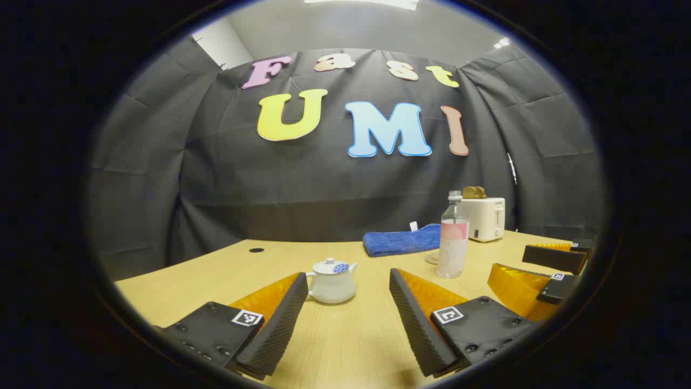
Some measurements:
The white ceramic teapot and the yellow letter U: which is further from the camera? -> The yellow letter U is deeper.
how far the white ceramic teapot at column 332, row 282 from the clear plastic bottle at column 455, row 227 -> That's roughly 26.3cm.
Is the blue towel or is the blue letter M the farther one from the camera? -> The farther one is the blue letter M.
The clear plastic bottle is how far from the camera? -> Roughly 29.1cm.
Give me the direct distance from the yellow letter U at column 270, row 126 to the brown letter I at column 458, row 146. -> That's roughly 94.6cm.
